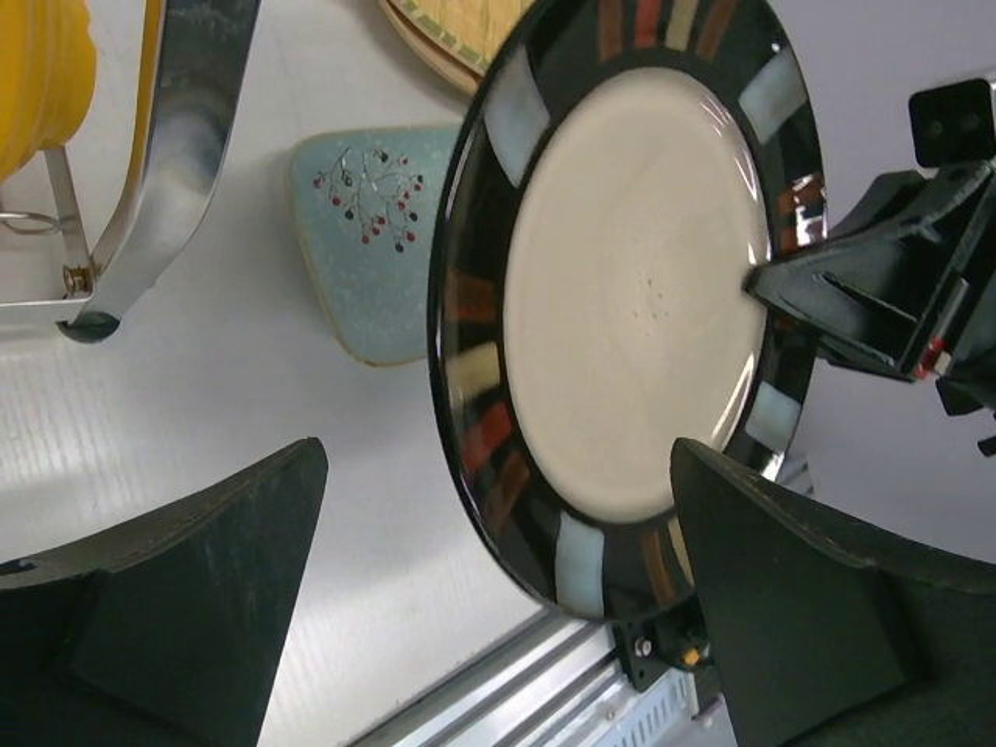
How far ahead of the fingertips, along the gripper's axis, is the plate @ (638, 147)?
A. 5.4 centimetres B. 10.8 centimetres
B.
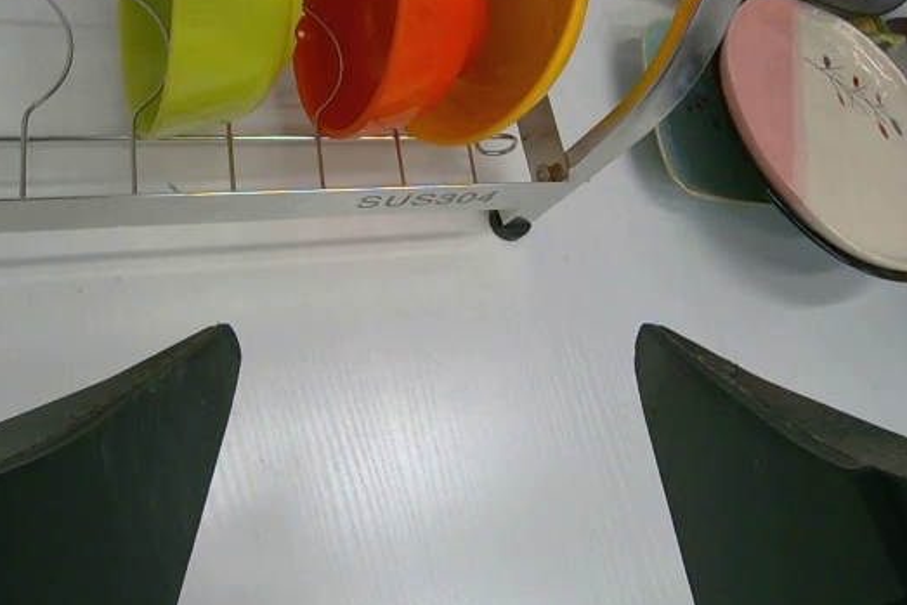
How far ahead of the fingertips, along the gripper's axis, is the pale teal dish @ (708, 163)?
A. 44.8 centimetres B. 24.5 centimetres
B.
